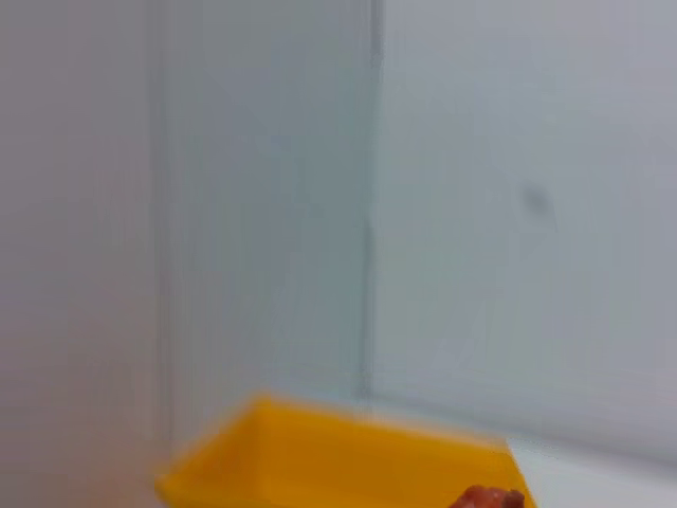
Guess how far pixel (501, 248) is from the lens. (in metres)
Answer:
0.784 metres
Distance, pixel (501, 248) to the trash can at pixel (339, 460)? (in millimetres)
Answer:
411 millimetres
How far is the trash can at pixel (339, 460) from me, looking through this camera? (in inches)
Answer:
18.2 inches
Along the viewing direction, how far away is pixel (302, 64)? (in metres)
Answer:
0.632 metres
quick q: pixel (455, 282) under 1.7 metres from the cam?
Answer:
Yes
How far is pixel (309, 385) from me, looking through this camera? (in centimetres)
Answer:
69.5 centimetres
